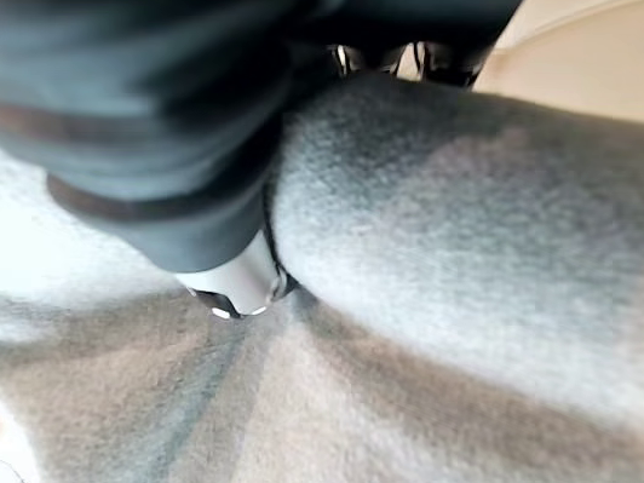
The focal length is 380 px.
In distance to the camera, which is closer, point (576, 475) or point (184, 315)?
point (576, 475)

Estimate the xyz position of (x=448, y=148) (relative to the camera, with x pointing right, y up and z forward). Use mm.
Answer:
(24, 17, 75)

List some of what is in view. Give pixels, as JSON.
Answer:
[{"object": "cushion", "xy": [460, 303]}]

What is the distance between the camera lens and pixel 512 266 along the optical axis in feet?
0.232

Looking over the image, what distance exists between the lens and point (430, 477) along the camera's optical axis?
0.082 m

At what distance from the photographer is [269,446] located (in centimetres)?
10.0

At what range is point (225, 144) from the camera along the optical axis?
0.061m

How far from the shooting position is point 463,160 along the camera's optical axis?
0.244 feet

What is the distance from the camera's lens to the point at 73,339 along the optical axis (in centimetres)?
9.7

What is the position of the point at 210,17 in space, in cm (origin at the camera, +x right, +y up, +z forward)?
(-1.4, 2.9, 4.9)

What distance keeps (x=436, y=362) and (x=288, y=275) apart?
0.040 meters

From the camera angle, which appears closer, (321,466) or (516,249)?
(516,249)

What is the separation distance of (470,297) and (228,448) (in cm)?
7.6

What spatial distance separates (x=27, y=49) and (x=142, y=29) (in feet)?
0.045

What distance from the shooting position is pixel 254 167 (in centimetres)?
7.1

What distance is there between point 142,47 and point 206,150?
0.017m

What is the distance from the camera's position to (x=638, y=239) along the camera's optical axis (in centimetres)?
6.3

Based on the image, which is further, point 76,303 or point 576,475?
point 76,303
